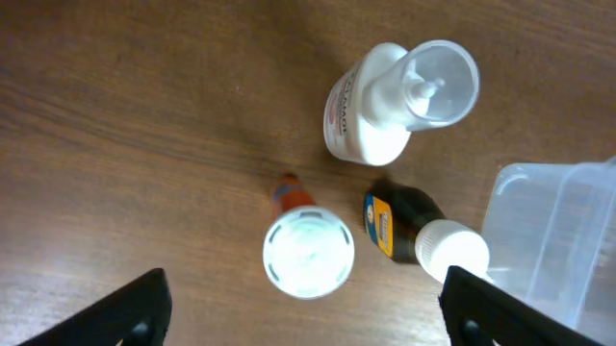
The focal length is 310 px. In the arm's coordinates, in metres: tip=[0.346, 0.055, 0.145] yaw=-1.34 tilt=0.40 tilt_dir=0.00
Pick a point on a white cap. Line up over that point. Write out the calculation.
White cap: at (309, 248)
Where the gripper would land: (300, 260)
Gap right in the picture ≈ 0.003 m
Gap up in the picture ≈ 0.004 m
Picture right, in the arm's axes = (cos(yaw), sin(yaw)) = (cos(-1.34), sin(-1.34)) = (0.229, -0.973)
Picture up, in the arm's axes = (-sin(yaw), cos(yaw)) = (0.973, 0.229)
Move = gap right × picture right + gap up × picture up = 0.003 × (0.229, -0.973) + 0.004 × (0.973, 0.229) = (0.005, -0.002) m
New position = tip + move = (0.346, 0.055) + (0.005, -0.002) = (0.351, 0.053) m
Distance to move = √(0.005² + (-0.002)²) = 0.005 m
Lined up already (within 0.02 m)? 0.005 < 0.02, so yes
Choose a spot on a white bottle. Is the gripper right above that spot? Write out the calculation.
White bottle: at (407, 91)
Where the gripper would land: (300, 260)
Gap right in the picture ≈ 0.036 m
Gap up in the picture ≈ 0.061 m
Picture right, in the arm's axes = (cos(yaw), sin(yaw)) = (cos(-1.34), sin(-1.34)) = (0.229, -0.973)
Picture up, in the arm's axes = (-sin(yaw), cos(yaw)) = (0.973, 0.229)
Move = gap right × picture right + gap up × picture up = 0.036 × (0.229, -0.973) + 0.061 × (0.973, 0.229) = (0.068, -0.021) m
New position = tip + move = (0.346, 0.055) + (0.068, -0.021) = (0.414, 0.034) m
Distance to move = √(0.068² + (-0.021)²) = 0.071 m
Lined up (within 0.02 m)? 0.071 ≥ 0.02, so no
